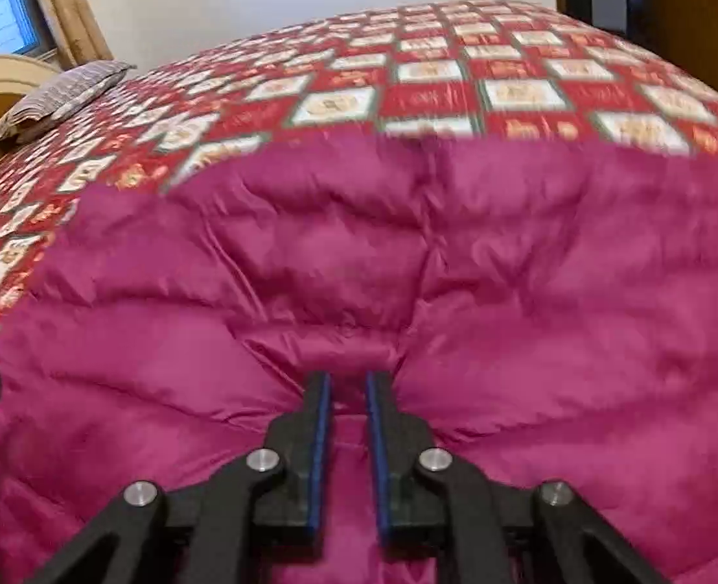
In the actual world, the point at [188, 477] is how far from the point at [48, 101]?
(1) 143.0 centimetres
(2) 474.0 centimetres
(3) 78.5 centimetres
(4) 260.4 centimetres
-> (1) 143.0 centimetres
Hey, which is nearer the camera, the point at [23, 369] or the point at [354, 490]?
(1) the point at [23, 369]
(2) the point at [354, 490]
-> (2) the point at [354, 490]
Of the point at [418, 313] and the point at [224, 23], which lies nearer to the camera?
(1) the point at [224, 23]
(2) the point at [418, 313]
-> (2) the point at [418, 313]
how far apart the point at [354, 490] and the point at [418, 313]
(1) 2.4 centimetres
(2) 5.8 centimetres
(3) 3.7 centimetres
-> (2) 5.8 centimetres
